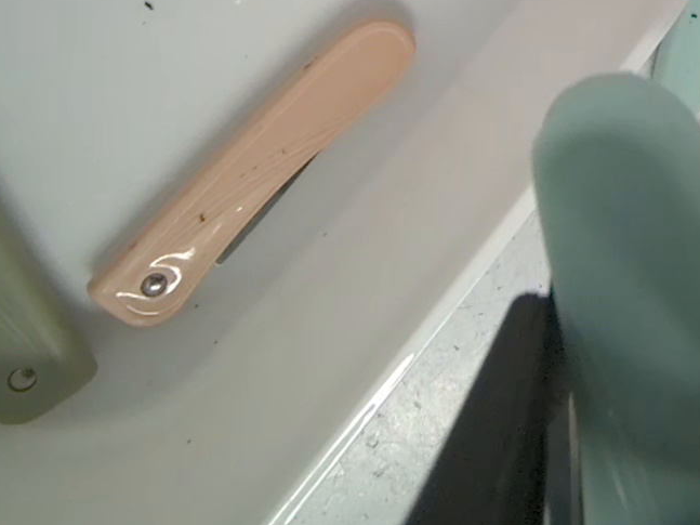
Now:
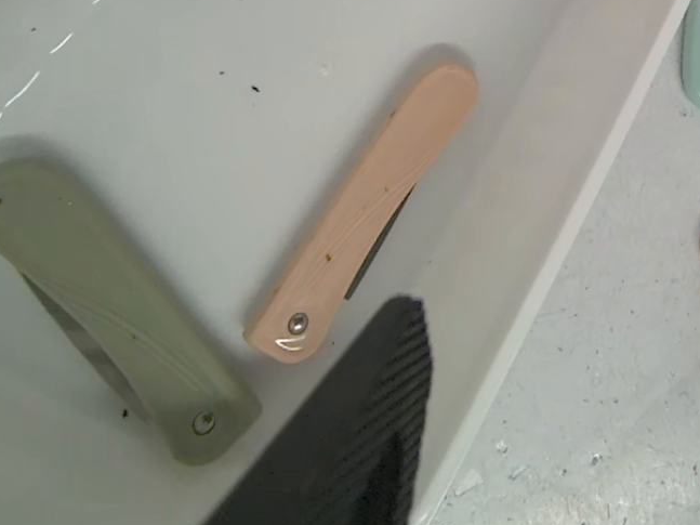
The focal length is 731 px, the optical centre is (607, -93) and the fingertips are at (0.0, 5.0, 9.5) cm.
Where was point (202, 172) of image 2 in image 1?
[67, 92]
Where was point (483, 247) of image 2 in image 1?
[389, 235]
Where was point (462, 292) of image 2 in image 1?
[355, 282]
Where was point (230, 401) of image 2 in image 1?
[59, 359]
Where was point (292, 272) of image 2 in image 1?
[156, 226]
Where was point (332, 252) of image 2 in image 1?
[208, 212]
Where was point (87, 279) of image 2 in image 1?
out of view
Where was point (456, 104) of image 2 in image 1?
[385, 68]
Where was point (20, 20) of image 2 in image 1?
out of view
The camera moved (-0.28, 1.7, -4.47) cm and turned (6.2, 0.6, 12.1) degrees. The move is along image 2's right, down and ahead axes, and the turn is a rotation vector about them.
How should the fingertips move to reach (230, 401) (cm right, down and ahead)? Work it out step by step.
Match in image 1: (59, 359)
Lens distortion: small
Without the rotation = (59, 359) rotated by (-6.2, -0.6, -12.1) degrees = (124, 601)
Shift in y = 601 - 401 = 200 px
Pixels from centre = 601 - (-93) = 694 px
Depth = (focal length * move down - pixels from centre * move ahead) / shift = (731 * 1.7 - 694 * (-4.47)) / 200 = (1242.7 - (-3102.18)) / 200 = 4344.88 / 200 = 21.7 cm
Right of the camera: about -11.3 cm
Down from the camera: about 13.8 cm
Offset = (right, down, depth) - fingertips = (-11.3, 13.8, 21.7) - (0.0, 5.0, 9.5) = (-11.3, 8.8, 12.2) cm
Between the fingers? no
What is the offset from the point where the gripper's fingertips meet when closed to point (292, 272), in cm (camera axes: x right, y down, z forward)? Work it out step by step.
Match in image 1: (156, 226)
Lens distortion: small
Without the rotation = (156, 226) rotated by (-6.2, -0.6, -12.1) degrees = (207, 424)
Shift in y = 424 - 272 = 152 px
Pixels from centre = 424 - (-93) = 517 px
Depth = (focal length * move down - pixels from centre * move ahead) / shift = (731 * 1.7 - 517 * (-4.47)) / 152 = (1242.7 - (-2310.99)) / 152 = 3553.69 / 152 = 23.4 cm
Right of the camera: about -10.1 cm
Down from the camera: about 11.0 cm
Offset = (right, down, depth) - fingertips = (-10.1, 11.0, 23.4) - (0.0, 5.0, 9.5) = (-10.1, 6.0, 13.9) cm
Between the fingers? no
